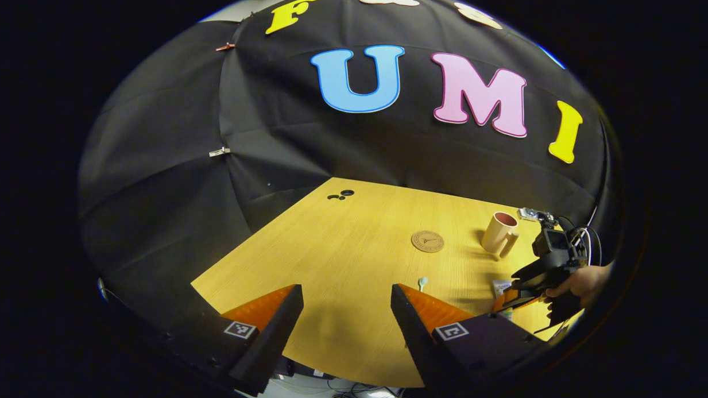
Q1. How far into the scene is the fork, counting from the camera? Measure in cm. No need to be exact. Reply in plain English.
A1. I don't see the fork anywhere in the frame.

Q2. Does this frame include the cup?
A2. Yes

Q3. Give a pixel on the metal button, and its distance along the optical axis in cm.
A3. This photo doesn't show any metal button.

